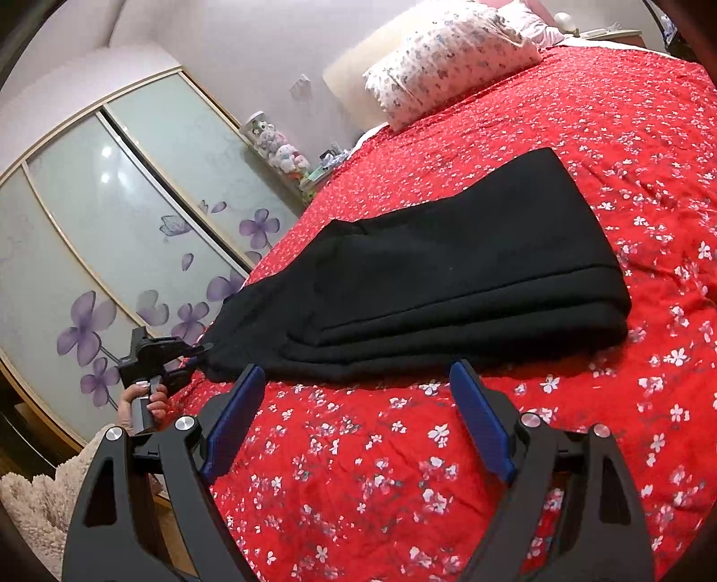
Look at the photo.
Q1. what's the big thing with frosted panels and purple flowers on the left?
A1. a wardrobe with sliding doors

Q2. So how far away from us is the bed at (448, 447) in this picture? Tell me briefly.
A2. About 9.9 centimetres from the camera.

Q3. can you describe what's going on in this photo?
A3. it's a bedroom seen at a tilt, with a folded black garment lying on a red floral bedspread. a gripper's two jaws reach in from the bottom, and on the left a hand in a fluffy sleeve holds another gripper-like device by the cloth. there are pillows at the head of the bed and a wardrobe with a flower design behind.

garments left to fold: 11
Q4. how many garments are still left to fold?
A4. there are 11 garments left to fold.

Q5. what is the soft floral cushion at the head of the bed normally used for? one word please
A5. sleeping

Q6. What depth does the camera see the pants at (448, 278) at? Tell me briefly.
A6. Roughly 19.2 centimetres from the viewpoint.

